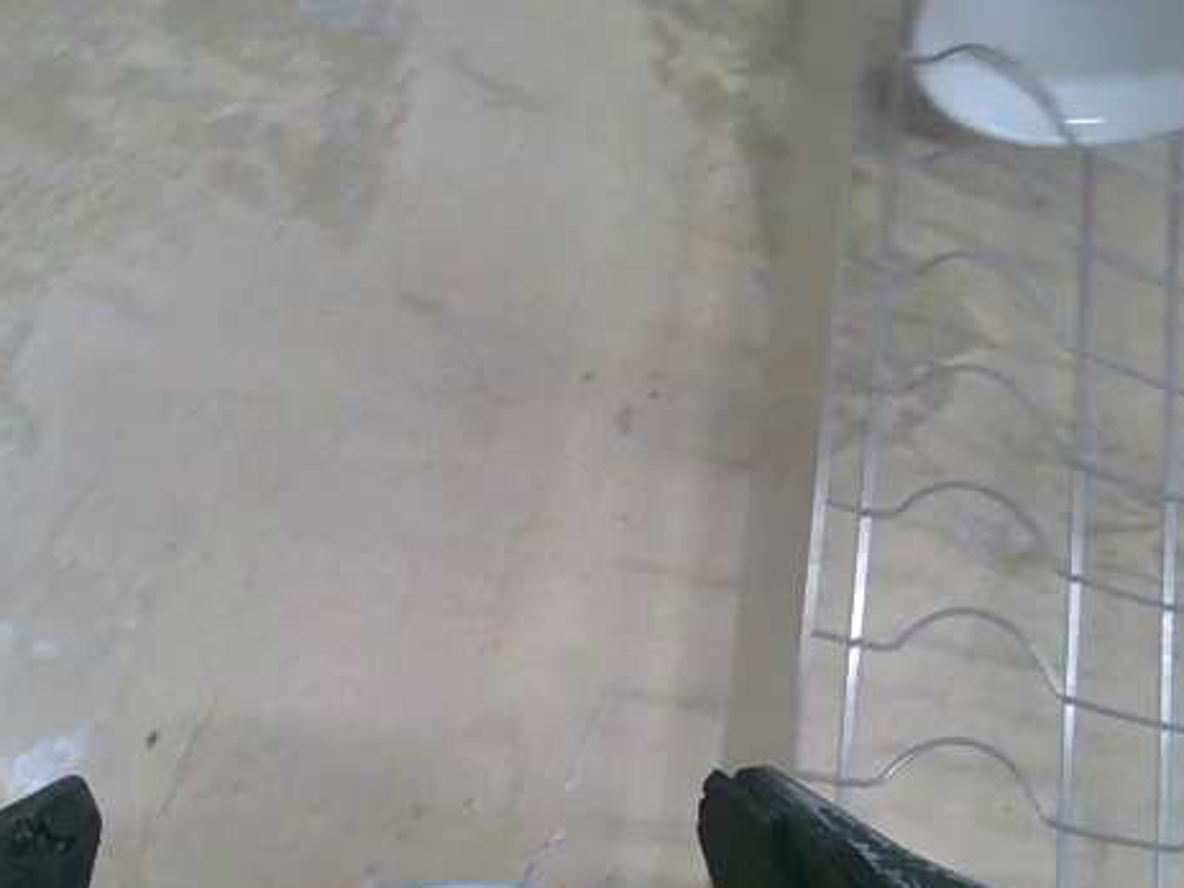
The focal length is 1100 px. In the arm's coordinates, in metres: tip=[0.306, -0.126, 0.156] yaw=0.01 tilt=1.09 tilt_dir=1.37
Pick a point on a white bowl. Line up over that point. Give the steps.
White bowl: pixel (1152, 55)
Where the gripper would land: (235, 814)
Offset right in the picture ≈ 0.262 m
Offset up in the picture ≈ 0.240 m
Picture right, in the arm's axes = (cos(yaw), sin(yaw)) = (cos(0.01), sin(0.01)) = (1.000, 0.010)
Picture up, in the arm's axes = (-sin(yaw), cos(yaw)) = (-0.010, 1.000)
Move = offset right × picture right + offset up × picture up = 0.262 × (1.000, 0.010) + 0.240 × (-0.010, 1.000) = (0.260, 0.243) m
Target = tip + move = (0.306, -0.126) + (0.260, 0.243) = (0.566, 0.117) m
Length of the move = √(0.260² + 0.243²) = 0.356 m
Already lined up (within 0.02 m)? 0.356 ≥ 0.02, so no
